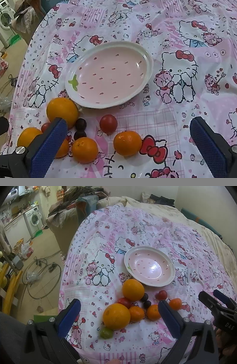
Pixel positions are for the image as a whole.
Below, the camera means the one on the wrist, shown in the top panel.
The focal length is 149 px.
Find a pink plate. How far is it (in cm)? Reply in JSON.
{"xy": [108, 75], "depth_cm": 34.2}
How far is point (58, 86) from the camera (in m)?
0.323
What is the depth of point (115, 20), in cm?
49.9
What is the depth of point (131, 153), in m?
0.192
